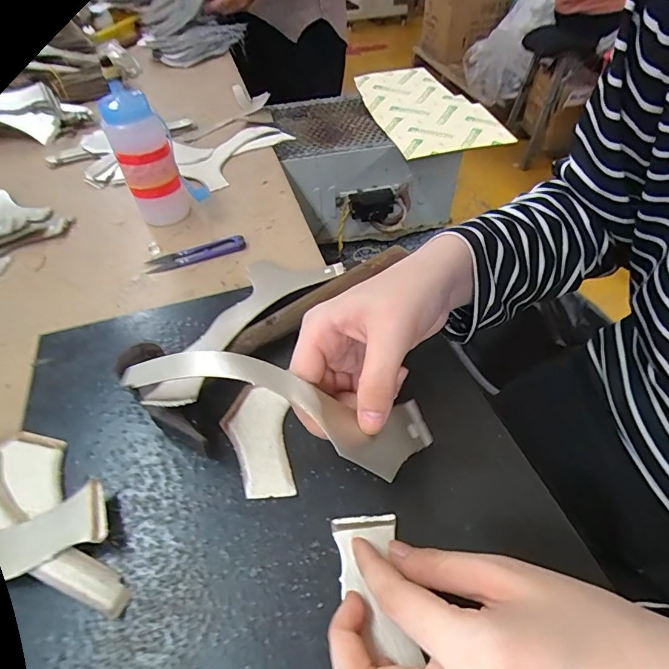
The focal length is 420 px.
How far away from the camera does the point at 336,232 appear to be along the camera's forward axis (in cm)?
71.7

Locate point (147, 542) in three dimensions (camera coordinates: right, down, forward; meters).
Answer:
(-0.103, 0.115, 0.230)

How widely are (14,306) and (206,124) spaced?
38.8 cm

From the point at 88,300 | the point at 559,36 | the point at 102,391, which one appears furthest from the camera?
the point at 559,36

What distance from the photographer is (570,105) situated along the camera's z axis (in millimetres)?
1677

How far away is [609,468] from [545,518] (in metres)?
0.18

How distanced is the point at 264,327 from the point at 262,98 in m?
0.55

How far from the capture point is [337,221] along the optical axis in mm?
706

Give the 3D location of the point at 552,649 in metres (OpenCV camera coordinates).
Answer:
(0.080, 0.115, 0.153)

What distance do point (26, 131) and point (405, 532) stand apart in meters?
0.78

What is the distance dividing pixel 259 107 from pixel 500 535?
0.69 metres

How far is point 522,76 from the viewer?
2.04 metres

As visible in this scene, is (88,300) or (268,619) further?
(88,300)

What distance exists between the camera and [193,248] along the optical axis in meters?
0.43

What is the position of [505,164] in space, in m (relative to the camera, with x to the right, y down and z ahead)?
(0.745, -0.742, 1.826)

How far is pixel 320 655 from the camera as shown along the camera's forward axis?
195 millimetres

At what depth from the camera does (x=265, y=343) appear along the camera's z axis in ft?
0.99

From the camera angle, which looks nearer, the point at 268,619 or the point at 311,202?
the point at 268,619

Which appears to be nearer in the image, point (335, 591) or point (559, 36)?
point (335, 591)

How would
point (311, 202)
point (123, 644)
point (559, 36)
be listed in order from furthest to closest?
1. point (559, 36)
2. point (311, 202)
3. point (123, 644)

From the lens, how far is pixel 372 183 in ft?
2.19

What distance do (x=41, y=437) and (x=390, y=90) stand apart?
2.413ft

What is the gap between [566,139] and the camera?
1.75m
